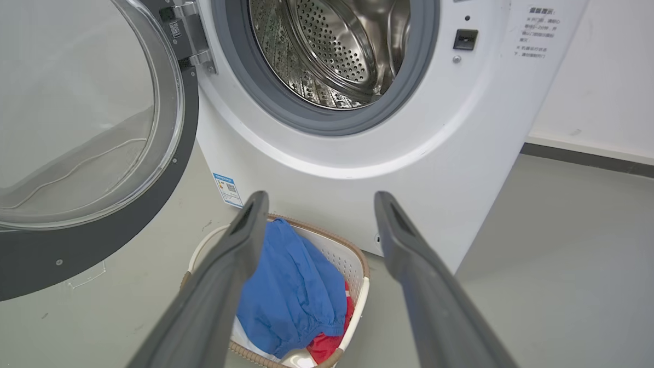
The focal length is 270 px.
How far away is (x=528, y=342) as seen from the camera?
1.686ft

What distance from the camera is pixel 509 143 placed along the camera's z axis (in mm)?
350

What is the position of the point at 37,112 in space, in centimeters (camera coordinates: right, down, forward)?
(-38.6, -9.6, 32.9)

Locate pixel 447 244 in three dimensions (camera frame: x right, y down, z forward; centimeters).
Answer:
(22.6, 11.4, 51.5)

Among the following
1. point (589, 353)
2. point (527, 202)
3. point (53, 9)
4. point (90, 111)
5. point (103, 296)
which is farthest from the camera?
point (527, 202)

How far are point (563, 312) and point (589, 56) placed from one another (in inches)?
26.17

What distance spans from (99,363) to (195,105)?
0.545 metres

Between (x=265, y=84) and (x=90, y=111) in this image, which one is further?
(x=265, y=84)

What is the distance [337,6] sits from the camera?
68.3 centimetres

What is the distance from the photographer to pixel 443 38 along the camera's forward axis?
1.064ft

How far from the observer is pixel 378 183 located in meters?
0.482

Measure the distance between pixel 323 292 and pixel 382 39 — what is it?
2.052 ft

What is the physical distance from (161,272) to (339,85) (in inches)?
27.07

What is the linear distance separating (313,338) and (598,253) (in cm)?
70.8

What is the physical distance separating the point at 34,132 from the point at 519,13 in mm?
598

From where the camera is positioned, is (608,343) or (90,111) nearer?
(90,111)

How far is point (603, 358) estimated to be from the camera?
48.2cm

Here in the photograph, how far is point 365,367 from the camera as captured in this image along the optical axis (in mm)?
493

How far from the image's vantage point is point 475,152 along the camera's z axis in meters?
0.377

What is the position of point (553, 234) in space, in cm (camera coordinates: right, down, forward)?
(57.7, 12.8, 69.4)

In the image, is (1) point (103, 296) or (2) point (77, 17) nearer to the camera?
(2) point (77, 17)

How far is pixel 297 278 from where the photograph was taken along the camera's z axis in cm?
50.0

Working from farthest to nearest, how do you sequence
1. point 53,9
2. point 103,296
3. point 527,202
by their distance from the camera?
1. point 527,202
2. point 103,296
3. point 53,9
